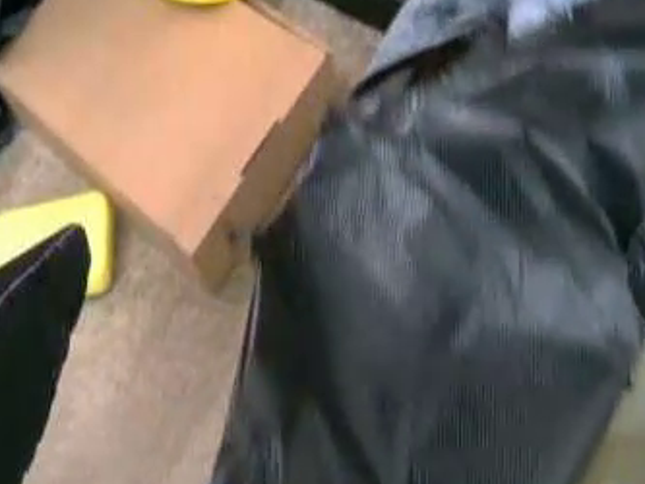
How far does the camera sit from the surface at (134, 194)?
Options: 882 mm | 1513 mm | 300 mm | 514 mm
514 mm
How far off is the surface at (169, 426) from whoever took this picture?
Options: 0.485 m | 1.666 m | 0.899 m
0.485 m
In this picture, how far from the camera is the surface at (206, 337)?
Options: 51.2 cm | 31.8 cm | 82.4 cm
51.2 cm
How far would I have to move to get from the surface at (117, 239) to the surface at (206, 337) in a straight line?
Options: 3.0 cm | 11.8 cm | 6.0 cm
11.8 cm
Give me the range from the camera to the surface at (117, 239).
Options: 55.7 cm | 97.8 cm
55.7 cm
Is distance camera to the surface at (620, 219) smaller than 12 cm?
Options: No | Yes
No
